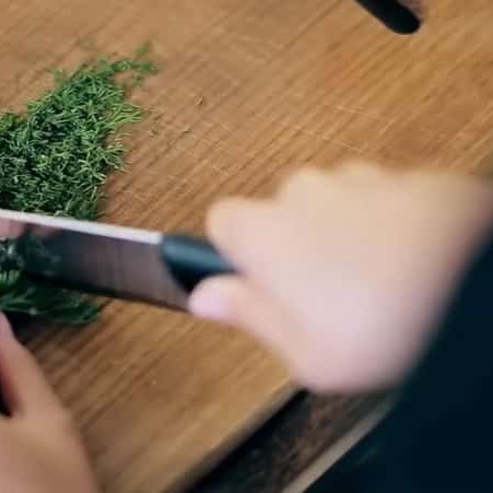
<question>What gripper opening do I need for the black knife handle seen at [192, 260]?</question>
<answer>2.1 cm.</answer>
